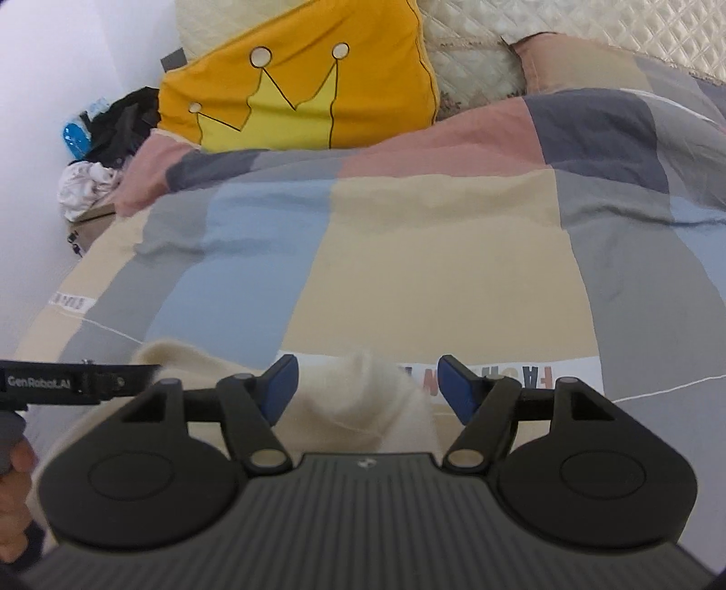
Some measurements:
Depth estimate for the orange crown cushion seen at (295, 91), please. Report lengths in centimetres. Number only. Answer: 53.7
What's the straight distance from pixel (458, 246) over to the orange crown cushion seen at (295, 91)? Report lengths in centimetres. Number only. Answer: 44.6
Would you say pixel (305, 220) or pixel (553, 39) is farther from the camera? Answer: pixel (553, 39)
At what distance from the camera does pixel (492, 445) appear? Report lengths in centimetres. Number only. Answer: 6.0
